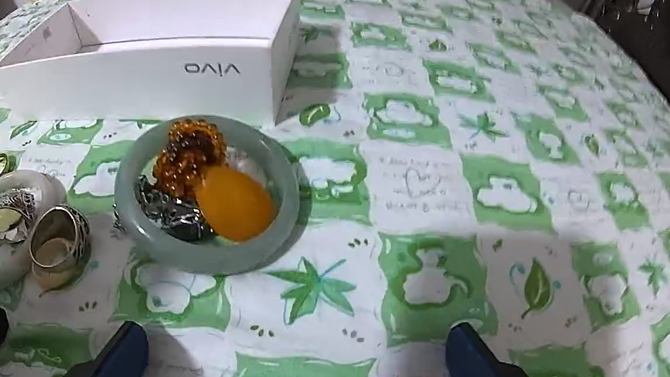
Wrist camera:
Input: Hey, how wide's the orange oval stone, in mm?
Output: 28 mm
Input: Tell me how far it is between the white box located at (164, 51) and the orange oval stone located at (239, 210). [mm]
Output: 86 mm
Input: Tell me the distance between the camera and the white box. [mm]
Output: 142 mm
